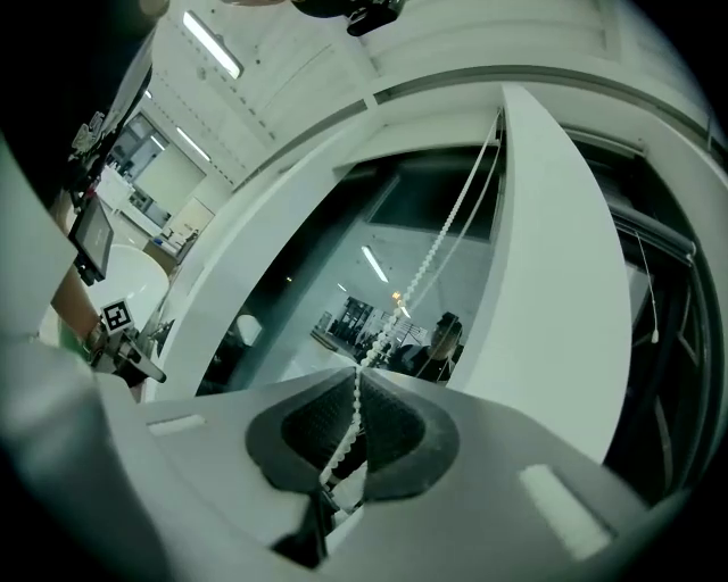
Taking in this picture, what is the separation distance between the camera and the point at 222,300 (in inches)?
21.57

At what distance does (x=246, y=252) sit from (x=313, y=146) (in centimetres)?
144.1

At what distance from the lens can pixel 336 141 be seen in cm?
71.7

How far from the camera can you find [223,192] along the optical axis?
3.35 metres

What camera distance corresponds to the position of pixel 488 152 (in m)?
0.69

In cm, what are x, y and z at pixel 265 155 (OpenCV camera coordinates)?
(-137.3, -185.9, 183.8)

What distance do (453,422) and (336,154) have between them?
1023mm

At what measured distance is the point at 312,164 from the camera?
0.67m

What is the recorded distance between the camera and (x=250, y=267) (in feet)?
1.99

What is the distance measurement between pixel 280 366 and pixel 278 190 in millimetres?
864

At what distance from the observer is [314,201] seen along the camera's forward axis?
2.412 feet

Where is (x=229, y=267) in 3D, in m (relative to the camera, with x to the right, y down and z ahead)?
(-0.510, -0.077, 0.548)

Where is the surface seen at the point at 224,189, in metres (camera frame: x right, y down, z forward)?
(-3.621, -2.572, 3.349)

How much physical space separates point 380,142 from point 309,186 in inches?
17.27

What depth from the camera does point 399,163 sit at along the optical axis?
105.9 centimetres

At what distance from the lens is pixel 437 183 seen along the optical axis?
3.213 feet
